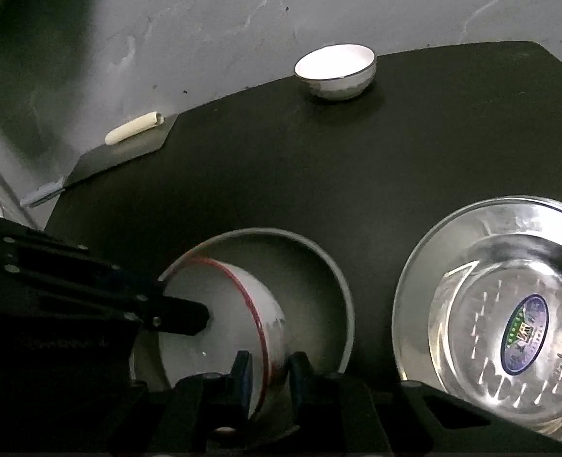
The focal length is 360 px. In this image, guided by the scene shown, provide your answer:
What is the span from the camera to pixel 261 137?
0.35 m

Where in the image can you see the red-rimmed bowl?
(235, 324)

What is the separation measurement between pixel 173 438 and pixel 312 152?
0.28 m

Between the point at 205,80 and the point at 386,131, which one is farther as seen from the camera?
the point at 205,80

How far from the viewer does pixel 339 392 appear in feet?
0.28

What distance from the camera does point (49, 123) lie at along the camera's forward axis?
422mm

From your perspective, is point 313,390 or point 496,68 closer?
point 313,390

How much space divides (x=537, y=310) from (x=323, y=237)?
0.15 metres

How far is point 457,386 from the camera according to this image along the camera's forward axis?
0.16 m

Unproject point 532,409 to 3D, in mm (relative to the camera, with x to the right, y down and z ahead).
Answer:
(134, 89, 138)

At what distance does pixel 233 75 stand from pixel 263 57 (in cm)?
4.3

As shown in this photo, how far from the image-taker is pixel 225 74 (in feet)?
1.35

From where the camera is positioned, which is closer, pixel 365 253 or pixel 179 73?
pixel 365 253

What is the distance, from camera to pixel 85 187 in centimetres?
41.2

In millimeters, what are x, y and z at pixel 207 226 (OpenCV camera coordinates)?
(-61, -2, 297)

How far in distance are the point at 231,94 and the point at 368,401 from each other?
0.41m

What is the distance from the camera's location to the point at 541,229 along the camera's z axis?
0.573 ft

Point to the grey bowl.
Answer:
(312, 276)

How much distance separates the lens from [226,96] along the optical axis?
1.404 ft
